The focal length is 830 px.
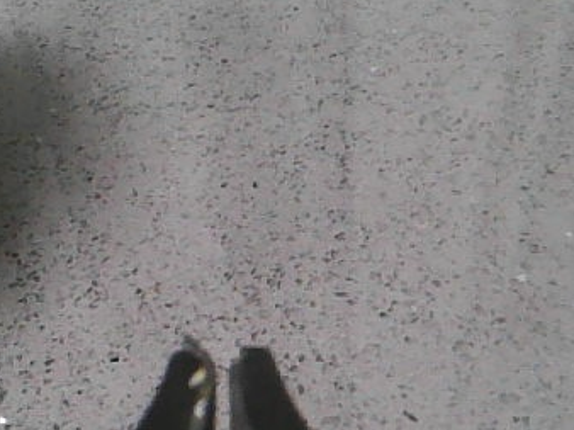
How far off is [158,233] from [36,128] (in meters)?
0.082

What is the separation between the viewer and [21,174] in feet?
1.015

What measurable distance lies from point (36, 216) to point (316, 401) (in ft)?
0.405

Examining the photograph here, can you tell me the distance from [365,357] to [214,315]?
4.8 centimetres

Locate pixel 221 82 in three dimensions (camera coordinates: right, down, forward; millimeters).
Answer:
(-27, -55, 344)

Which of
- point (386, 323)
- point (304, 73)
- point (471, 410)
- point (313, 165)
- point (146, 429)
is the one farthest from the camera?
point (304, 73)

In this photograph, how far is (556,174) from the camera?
11.79 inches

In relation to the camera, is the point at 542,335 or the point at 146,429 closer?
the point at 146,429

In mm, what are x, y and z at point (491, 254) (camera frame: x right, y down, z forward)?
(65, 12, 276)

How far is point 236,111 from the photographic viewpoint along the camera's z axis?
33.0 cm

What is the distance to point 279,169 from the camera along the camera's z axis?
30.7 cm

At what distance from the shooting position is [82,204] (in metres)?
0.297

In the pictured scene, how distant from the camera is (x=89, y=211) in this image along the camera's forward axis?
29.5cm

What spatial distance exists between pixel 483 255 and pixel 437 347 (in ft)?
0.130

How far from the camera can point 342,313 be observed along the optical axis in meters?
0.261

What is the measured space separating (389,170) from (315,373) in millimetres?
89

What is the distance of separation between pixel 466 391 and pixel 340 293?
4.8 centimetres

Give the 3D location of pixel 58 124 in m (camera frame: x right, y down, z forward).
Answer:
(-0.092, -0.036, 0.328)

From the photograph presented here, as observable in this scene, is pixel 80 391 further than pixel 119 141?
No

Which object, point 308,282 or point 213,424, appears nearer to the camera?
point 213,424

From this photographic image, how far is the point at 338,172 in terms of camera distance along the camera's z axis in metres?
0.304

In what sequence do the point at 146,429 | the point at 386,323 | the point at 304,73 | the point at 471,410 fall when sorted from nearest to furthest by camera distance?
the point at 146,429
the point at 471,410
the point at 386,323
the point at 304,73

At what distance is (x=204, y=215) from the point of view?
0.292 meters
